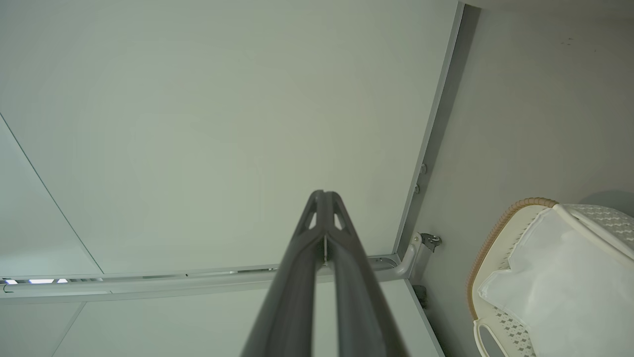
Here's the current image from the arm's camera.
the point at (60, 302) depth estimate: 776mm.
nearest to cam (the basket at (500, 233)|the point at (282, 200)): The basket at (500, 233).
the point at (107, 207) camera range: 763mm.
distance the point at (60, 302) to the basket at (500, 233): 1286mm.
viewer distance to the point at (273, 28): 575mm.
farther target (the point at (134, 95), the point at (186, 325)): The point at (186, 325).
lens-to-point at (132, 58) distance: 567mm.
